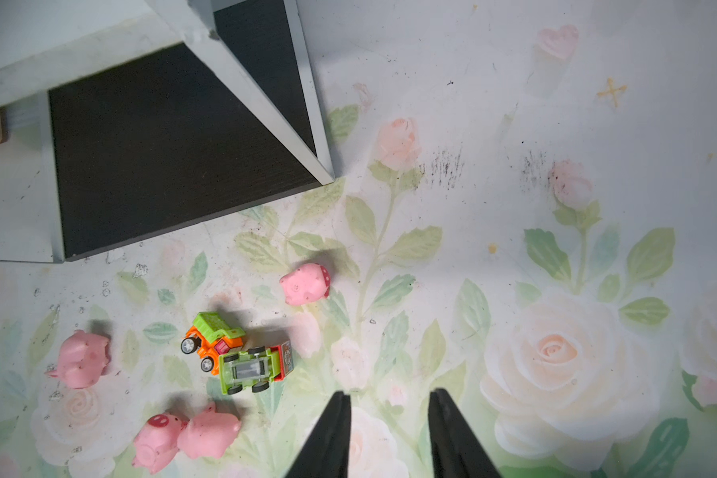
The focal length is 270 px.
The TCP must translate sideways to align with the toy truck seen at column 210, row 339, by 0.151 m to the left.
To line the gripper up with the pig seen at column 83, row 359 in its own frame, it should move 0.275 m to the left and 0.108 m down.
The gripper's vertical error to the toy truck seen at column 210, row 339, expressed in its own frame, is 0.084 m down.
